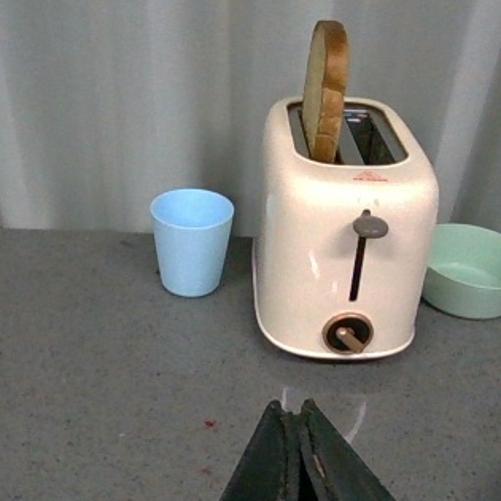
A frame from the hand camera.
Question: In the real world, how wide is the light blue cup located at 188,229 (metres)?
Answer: 0.065 m.

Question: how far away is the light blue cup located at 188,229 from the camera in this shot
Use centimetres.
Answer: 56.9 cm.

